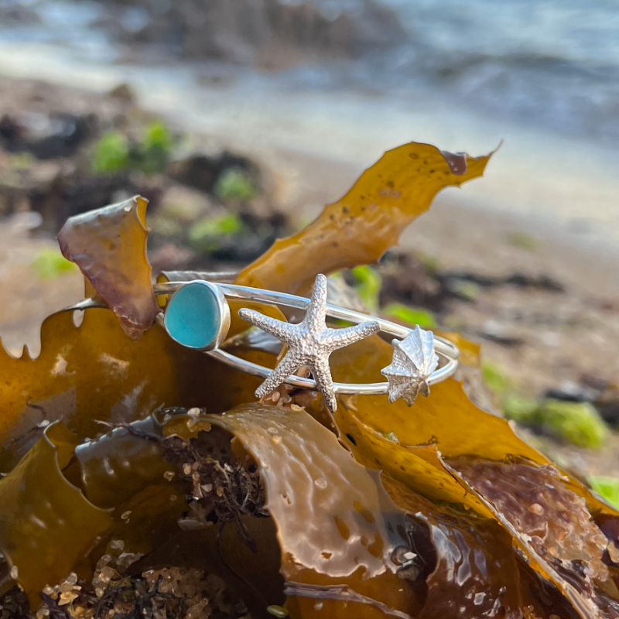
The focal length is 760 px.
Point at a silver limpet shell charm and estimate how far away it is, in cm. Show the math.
Pixel: (411, 366)
Endpoints: (392, 402), (423, 330)
Span in pixels = √((423 - 392)² + (402 - 330)²) = 78 px
Physical span ≈ 1.2 cm
Distance = focal length · physical span / span in pixels = 760 · 1.2 / 78 = 11.7 cm
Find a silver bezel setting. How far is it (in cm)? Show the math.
Pixel: (222, 316)
Endpoints: (204, 351), (207, 282)
Span in pixels = √((207 - 204)² + (351 - 282)²) = 69 px
Physical span ≈ 1.1 cm
Distance = focal length · physical span / span in pixels = 760 · 1.1 / 69 = 12.1 cm
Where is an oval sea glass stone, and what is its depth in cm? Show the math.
Pixel: (193, 316)
Endpoints: (192, 347), (195, 282)
Span in pixels = √((195 - 192)² + (347 - 282)²) = 65 px
Physical span ≈ 1.0 cm
Distance = focal length · physical span / span in pixels = 760 · 1.0 / 65 = 11.7 cm
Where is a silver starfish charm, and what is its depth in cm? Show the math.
Pixel: (308, 343)
Endpoints: (257, 390), (377, 323)
Span in pixels = √((377 - 257)² + (390 - 323)²) = 137 px
Physical span ≈ 2.2 cm
Distance = focal length · physical span / span in pixels = 760 · 2.2 / 137 = 12.2 cm
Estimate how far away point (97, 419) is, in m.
0.114
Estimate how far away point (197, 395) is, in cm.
11.9
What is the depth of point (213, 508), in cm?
10.6
